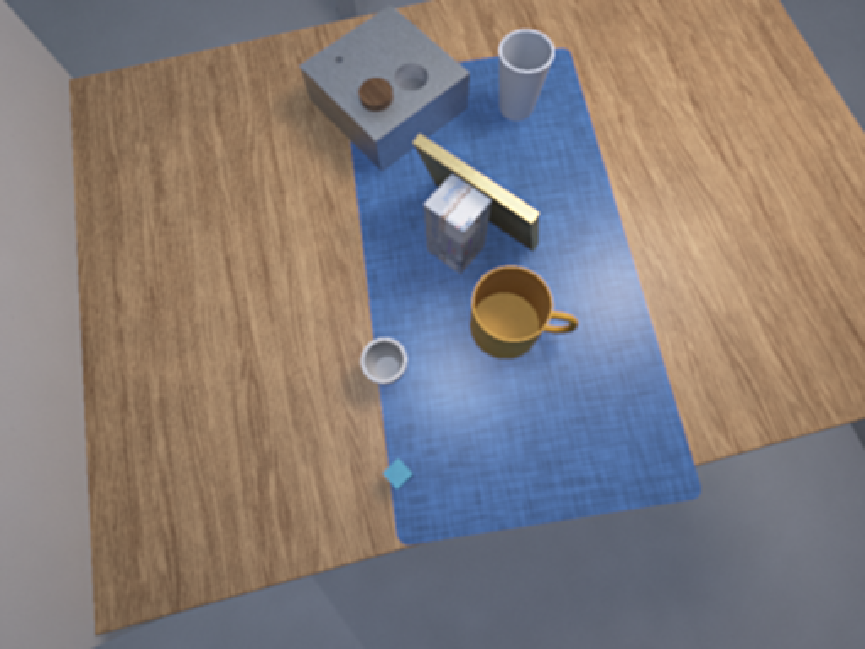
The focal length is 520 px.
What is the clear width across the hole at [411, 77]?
About 4.9 cm
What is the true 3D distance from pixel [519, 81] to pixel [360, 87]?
About 21.8 cm
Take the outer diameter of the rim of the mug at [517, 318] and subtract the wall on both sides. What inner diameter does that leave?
About 9.0 cm
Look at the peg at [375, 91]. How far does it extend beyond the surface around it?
About 1.2 cm
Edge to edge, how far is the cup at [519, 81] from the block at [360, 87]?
About 4.2 cm
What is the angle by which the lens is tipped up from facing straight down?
About 19°
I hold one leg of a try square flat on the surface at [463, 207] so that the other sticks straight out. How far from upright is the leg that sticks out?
About 0°
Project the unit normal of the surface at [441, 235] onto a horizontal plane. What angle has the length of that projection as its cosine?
About 0°
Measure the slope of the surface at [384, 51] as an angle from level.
About 0°
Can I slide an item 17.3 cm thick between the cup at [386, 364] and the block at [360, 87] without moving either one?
Yes
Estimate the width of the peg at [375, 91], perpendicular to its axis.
About 4.7 cm
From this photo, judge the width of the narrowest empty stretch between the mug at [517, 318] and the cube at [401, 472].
About 17.2 cm
